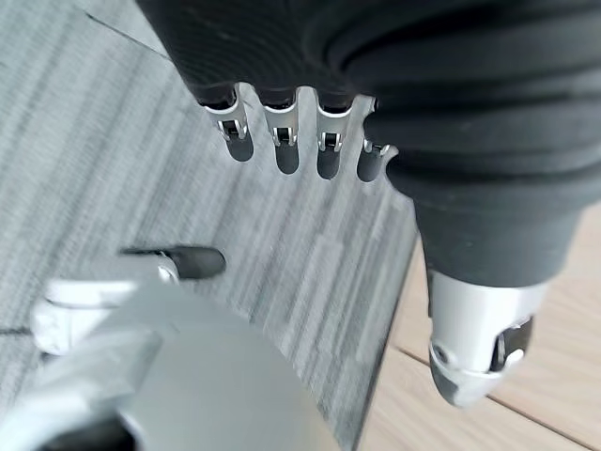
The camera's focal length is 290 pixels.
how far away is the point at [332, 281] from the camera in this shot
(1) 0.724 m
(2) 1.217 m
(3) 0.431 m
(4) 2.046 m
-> (1) 0.724 m
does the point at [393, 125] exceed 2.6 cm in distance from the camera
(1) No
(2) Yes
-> (2) Yes
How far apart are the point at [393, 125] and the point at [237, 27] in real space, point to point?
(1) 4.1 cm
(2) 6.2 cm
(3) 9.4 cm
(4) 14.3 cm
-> (1) 4.1 cm
